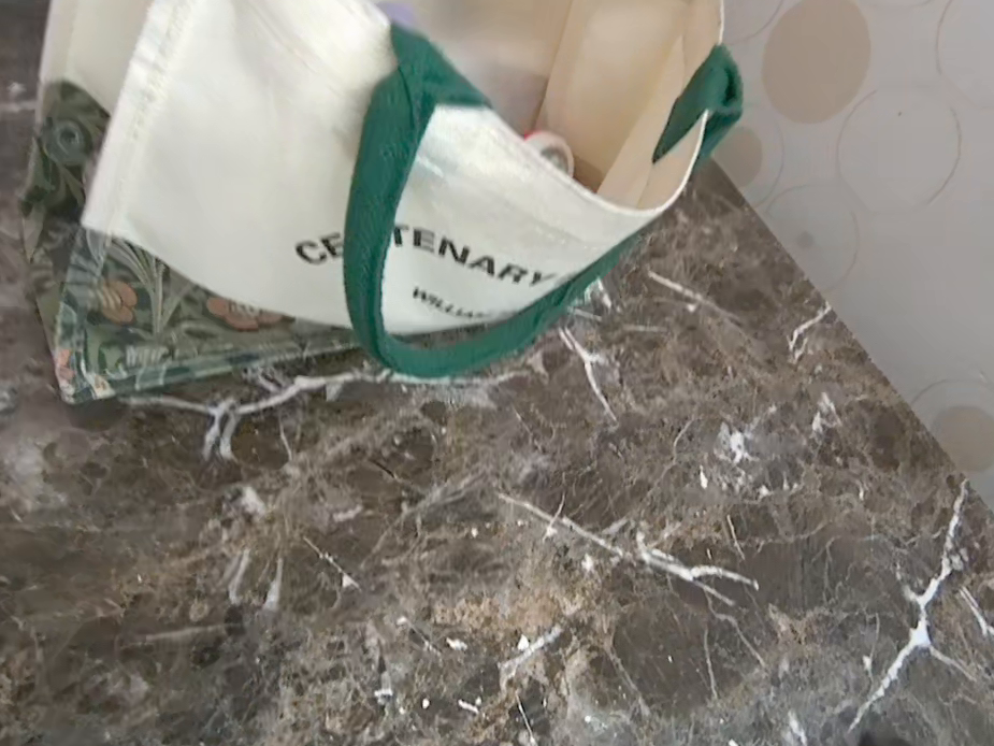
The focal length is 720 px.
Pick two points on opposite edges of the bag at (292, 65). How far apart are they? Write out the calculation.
Physical span ≈ 28.7 cm
Opposite edges: (42, 65), (733, 65)
Span in the image = 733 - 42 = 691 px
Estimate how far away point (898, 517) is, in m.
0.52
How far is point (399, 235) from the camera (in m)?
0.28
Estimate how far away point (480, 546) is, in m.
0.38
